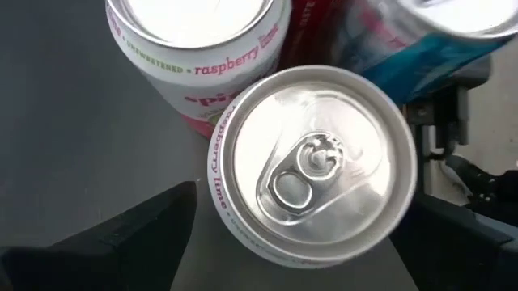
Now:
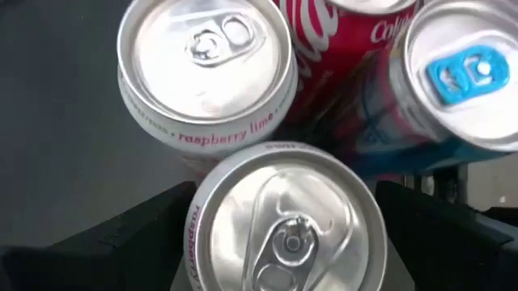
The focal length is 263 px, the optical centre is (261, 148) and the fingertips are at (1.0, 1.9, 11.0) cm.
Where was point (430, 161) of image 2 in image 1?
[419, 75]
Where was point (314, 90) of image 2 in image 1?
[300, 28]
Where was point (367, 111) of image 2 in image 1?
[348, 34]
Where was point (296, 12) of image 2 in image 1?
out of view
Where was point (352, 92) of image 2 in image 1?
[333, 22]
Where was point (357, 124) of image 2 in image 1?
[343, 54]
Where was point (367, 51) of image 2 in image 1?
out of view
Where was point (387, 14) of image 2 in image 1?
out of view
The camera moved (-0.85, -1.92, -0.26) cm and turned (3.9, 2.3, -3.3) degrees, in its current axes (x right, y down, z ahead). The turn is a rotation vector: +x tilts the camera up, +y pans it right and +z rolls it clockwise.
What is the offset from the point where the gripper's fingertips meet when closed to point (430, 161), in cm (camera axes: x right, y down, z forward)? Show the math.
In image 1: (419, 75)
Lens distortion: small
With the camera's turn undone = (419, 75) rotated by (-3.9, -2.3, 3.3) degrees = (406, 104)
Disparity in y = 104 - 161 = -57 px
Pixels from centre = 104 - 148 = -44 px
Depth = (focal length * move down - pixels from centre * move ahead) / disparity = (263 * (-1.92) - (-44) * (-0.26)) / (-57) = (-504.96 - 11.44) / (-57) = -516.4 / (-57) = 9.1 cm
Right of the camera = (x - centre x) * depth / focal length = (430 - 261) * 9.1 / 263 = 5.8 cm
Down from the camera = (y - centre y) * depth / focal length = (161 - 148) * 9.1 / 263 = 0.4 cm
From the fingertips = (right, down, depth) - fingertips = (5.8, 0.4, 9.1) - (1.0, 1.9, 11.0) = (4.8, -1.5, -1.9) cm
Between the fingers? no
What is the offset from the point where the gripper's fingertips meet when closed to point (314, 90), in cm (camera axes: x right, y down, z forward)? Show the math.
In image 1: (300, 28)
Lens distortion: small
With the camera's turn undone = (300, 28) rotated by (-3.9, -2.3, 3.3) degrees = (294, 52)
Disparity in y = 52 - 90 = -38 px
Pixels from centre = 52 - 148 = -96 px
Depth = (focal length * move down - pixels from centre * move ahead) / disparity = (263 * (-1.92) - (-96) * (-0.26)) / (-38) = (-504.96 - 24.96) / (-38) = -529.92 / (-38) = 13.9 cm
Right of the camera = (x - centre x) * depth / focal length = (314 - 261) * 13.9 / 263 = 2.8 cm
Down from the camera = (y - centre y) * depth / focal length = (90 - 148) * 13.9 / 263 = -3.1 cm
From the fingertips = (right, down, depth) - fingertips = (2.8, -3.1, 13.9) - (1.0, 1.9, 11.0) = (1.8, -5.0, 2.9) cm
Between the fingers? no
